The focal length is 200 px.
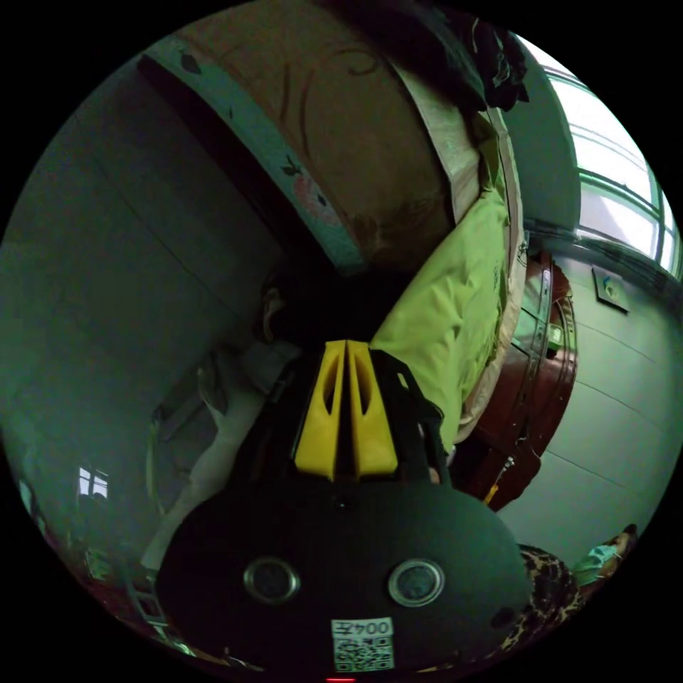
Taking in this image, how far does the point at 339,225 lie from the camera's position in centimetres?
41.4

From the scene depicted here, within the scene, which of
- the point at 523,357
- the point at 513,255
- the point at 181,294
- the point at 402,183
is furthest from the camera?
the point at 523,357

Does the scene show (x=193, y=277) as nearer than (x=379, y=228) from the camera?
No

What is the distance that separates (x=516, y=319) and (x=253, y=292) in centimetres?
193.2

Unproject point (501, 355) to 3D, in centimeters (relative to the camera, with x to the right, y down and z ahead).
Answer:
(115.7, 5.0, 119.9)

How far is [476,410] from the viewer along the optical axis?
3.749 ft

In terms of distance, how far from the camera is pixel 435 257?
0.33 metres

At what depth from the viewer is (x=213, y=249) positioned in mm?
745

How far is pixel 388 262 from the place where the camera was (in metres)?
0.45

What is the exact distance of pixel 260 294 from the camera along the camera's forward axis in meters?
0.94

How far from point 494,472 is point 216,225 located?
88.49 inches

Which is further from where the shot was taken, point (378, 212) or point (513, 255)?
point (513, 255)

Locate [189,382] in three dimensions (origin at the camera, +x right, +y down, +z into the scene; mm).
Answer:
(-770, 170, 828)

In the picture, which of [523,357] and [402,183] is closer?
[402,183]

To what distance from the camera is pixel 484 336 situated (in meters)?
0.72

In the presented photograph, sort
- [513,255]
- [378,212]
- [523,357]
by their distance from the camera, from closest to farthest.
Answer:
[378,212] → [513,255] → [523,357]

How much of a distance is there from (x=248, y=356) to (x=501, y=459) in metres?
1.80

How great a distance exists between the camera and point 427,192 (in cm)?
27.2

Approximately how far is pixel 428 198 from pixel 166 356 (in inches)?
44.33

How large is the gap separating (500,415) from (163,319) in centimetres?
210.7

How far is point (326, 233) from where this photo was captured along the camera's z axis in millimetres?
459

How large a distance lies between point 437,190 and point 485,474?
1.67 m

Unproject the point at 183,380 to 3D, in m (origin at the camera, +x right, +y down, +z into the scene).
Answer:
(-0.790, 0.161, 0.806)
